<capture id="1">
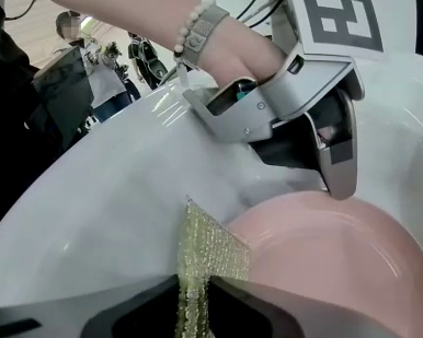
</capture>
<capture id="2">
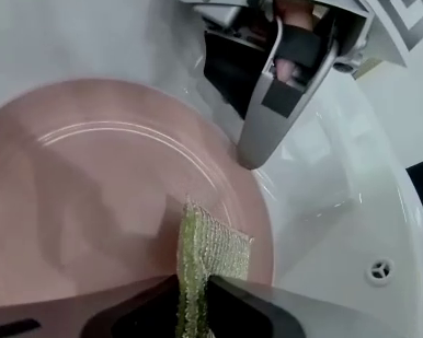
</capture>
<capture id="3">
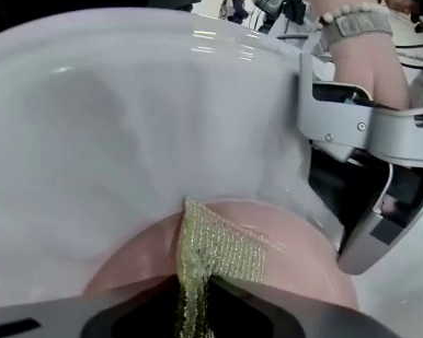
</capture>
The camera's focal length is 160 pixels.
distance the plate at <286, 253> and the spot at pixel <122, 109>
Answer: Around 0.170m.
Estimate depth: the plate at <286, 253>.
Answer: Around 0.134m.
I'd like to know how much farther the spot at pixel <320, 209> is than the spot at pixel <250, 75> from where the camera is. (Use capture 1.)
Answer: Around 0.034m.
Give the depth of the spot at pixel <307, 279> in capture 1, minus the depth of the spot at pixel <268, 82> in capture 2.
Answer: 0.035m.
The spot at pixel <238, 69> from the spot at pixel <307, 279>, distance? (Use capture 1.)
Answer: Around 0.193m.
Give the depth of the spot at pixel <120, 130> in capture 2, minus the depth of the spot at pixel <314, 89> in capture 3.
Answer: 0.021m.
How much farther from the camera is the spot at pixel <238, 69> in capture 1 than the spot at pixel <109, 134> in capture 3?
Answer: 0.040m.
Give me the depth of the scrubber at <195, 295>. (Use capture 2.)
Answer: Around 0.081m.
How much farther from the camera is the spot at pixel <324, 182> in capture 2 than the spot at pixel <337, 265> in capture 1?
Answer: 0.066m.
